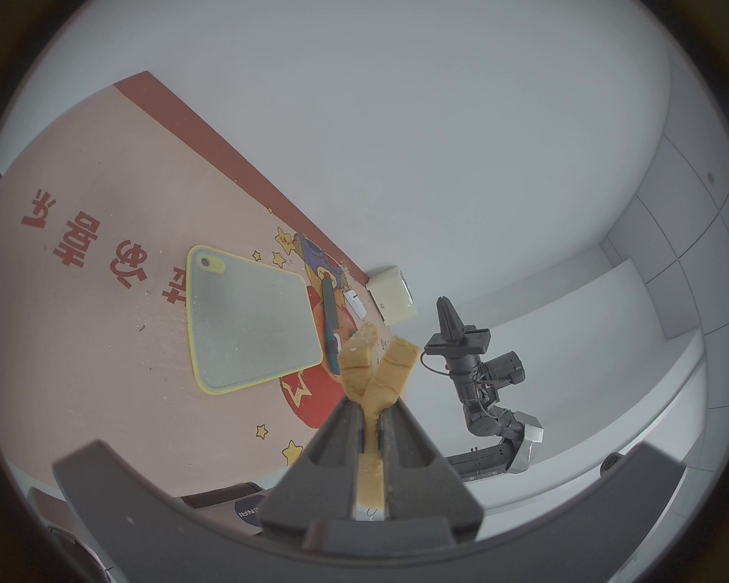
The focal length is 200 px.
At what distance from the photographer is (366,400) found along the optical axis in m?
0.071

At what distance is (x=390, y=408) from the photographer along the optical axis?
6.9cm

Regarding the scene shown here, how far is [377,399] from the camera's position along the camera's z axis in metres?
0.070

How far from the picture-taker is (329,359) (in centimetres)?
42.5

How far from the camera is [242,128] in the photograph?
282 mm

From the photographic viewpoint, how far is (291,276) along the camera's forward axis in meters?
0.409

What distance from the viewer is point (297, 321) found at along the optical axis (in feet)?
1.229

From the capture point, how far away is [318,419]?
0.311 m
